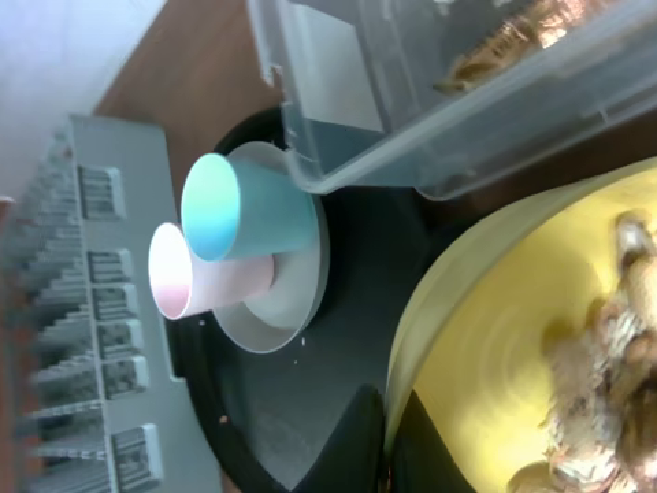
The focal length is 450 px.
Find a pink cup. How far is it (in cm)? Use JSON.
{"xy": [199, 285], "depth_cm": 33.9}
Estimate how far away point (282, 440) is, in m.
0.410
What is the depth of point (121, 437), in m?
0.442
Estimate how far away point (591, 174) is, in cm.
23.5
